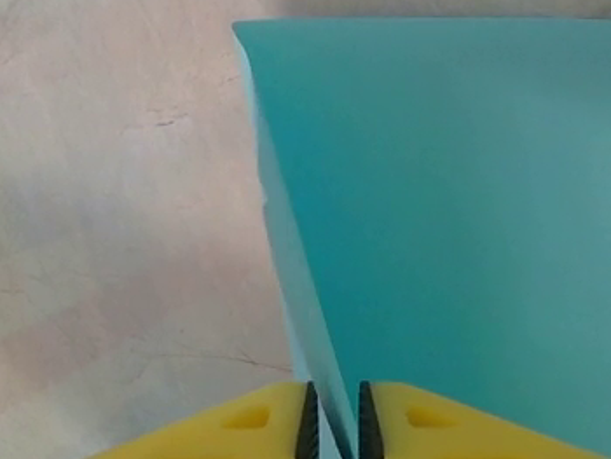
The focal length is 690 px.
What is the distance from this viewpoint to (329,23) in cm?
14.8

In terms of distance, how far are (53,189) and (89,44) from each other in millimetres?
77

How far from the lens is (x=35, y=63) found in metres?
0.249

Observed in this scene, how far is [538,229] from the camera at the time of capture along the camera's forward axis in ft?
0.438

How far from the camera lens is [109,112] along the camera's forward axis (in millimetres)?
227

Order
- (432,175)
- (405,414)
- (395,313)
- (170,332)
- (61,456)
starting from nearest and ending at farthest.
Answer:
(405,414) < (432,175) < (395,313) < (170,332) < (61,456)

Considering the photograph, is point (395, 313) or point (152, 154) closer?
point (395, 313)

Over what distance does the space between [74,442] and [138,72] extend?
0.230 m

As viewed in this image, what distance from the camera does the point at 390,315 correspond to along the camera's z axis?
0.170m

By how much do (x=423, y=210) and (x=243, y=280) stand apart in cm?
7.7

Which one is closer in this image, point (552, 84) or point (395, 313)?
point (552, 84)

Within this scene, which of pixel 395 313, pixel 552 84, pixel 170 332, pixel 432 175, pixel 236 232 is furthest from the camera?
pixel 170 332

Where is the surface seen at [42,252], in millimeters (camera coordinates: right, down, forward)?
(-115, 9, 305)

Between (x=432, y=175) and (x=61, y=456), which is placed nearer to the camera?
(x=432, y=175)

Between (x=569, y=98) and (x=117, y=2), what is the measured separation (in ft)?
0.458

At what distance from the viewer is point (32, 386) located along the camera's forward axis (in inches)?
14.87

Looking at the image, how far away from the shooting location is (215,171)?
0.656ft

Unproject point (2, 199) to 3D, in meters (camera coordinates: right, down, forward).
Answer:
(-0.137, -0.014, 0.315)

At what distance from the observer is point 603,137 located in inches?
4.64

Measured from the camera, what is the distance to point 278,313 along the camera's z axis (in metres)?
0.205

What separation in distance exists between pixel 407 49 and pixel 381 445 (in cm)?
8.6

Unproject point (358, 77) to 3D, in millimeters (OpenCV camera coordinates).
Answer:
(12, -33, 148)

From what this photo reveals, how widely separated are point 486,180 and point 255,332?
0.103m
